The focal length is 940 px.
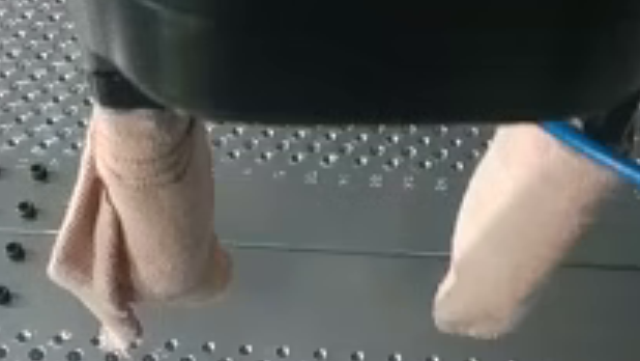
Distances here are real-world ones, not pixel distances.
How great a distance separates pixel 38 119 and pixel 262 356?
0.227 meters

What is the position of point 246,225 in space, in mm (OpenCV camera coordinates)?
(-43, 27, 554)

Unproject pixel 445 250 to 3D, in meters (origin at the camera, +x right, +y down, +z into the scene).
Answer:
(0.073, 0.041, 0.547)

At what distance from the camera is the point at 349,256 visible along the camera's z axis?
0.542 meters

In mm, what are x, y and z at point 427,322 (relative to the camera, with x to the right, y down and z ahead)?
(59, 77, 516)

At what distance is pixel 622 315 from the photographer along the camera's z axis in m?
0.523

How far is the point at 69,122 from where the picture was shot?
604 mm

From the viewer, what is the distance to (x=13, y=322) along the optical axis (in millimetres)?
506

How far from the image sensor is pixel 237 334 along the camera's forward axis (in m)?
0.505

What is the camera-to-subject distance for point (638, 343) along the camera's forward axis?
512 mm

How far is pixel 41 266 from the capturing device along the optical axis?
52.9 centimetres

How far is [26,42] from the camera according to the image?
2.143ft

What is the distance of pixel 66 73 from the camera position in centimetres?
63.4
